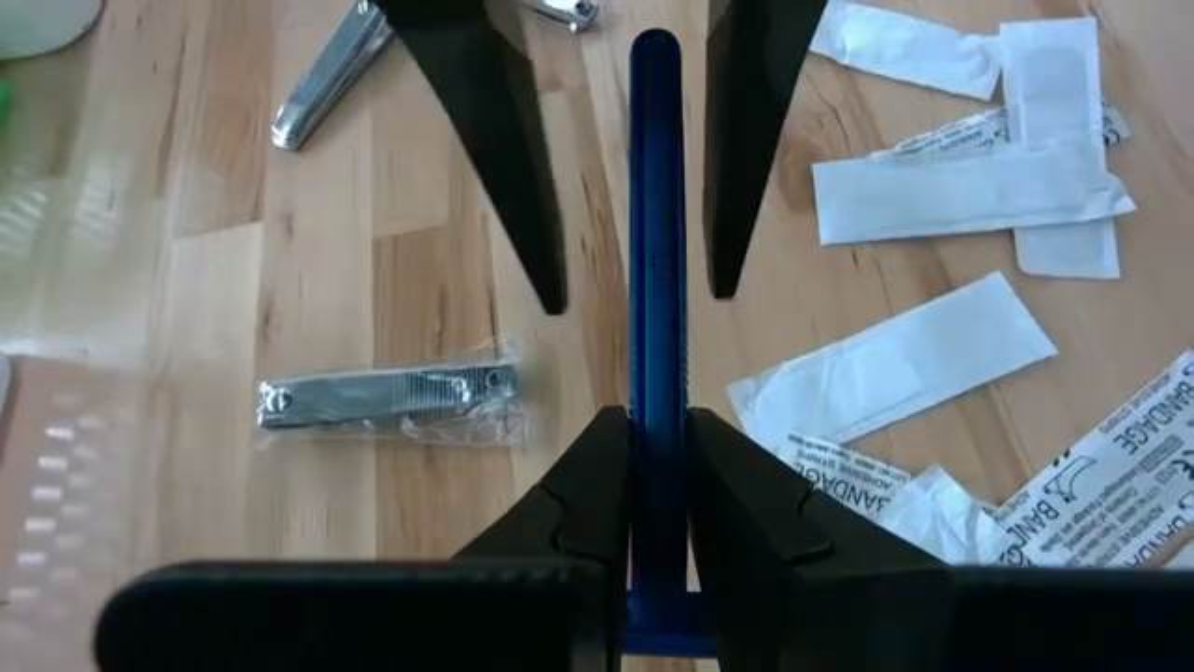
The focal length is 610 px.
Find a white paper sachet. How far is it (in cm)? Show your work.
Pixel: (967, 336)
Edges: (873, 328), (910, 414)
Apparent size = √((910 - 873)² + (414 - 328)²) = 94 px
Actual size ≈ 2.7 cm
Distance = focal length · actual size / apparent size = 610 · 2.7 / 94 = 17.5 cm
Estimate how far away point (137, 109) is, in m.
0.260
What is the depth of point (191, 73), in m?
0.263
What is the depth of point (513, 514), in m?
0.068
